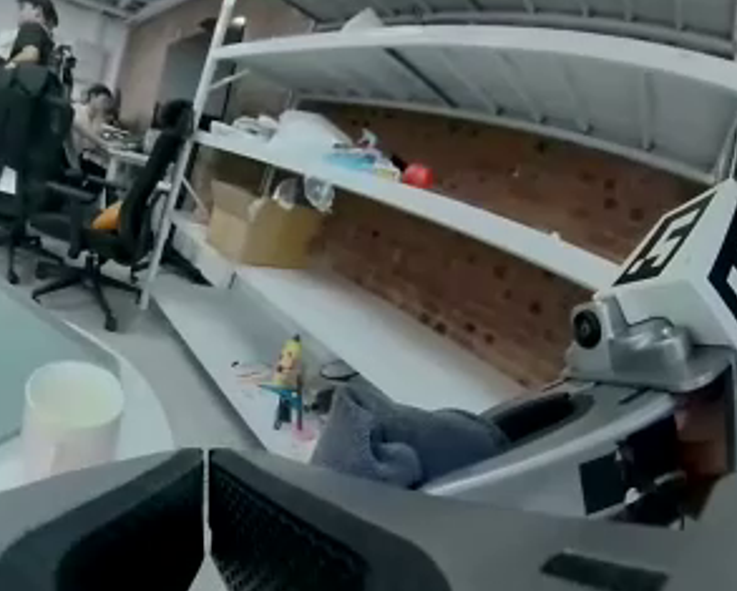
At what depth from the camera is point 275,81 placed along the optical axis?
72.60 inches

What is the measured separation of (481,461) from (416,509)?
0.273 ft

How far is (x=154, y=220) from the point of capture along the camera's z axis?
1599 mm

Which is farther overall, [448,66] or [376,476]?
[448,66]

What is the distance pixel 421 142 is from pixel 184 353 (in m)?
1.42

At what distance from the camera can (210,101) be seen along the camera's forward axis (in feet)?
5.62

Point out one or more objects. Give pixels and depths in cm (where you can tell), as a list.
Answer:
- cream mug (69, 416)
- cloth (418, 438): 15.2 cm

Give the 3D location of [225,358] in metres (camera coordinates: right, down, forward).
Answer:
(-0.566, 0.268, 1.481)

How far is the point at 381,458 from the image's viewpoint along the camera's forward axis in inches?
5.51

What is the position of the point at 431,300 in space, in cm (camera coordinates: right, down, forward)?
(25.1, 2.0, 162.2)

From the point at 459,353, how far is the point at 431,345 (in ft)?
0.41

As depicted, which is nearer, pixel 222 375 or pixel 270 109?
pixel 222 375

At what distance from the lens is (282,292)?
1.21 metres

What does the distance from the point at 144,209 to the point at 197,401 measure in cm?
89.7

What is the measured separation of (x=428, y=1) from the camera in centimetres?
141.5

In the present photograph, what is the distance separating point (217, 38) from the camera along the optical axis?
4.943 ft

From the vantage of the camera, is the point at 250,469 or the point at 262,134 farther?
the point at 262,134

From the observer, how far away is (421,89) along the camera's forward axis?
1369 mm
